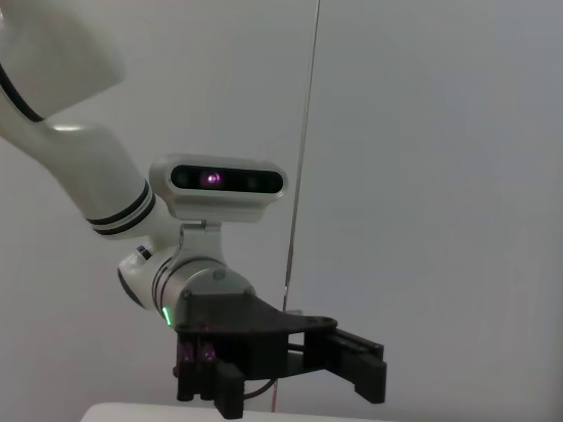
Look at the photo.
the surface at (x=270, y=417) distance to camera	75.3 cm.
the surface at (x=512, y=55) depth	77.7 cm.
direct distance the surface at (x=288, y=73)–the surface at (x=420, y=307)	34.2 cm.
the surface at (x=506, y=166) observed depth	78.4 cm.
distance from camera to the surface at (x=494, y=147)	78.3 cm.
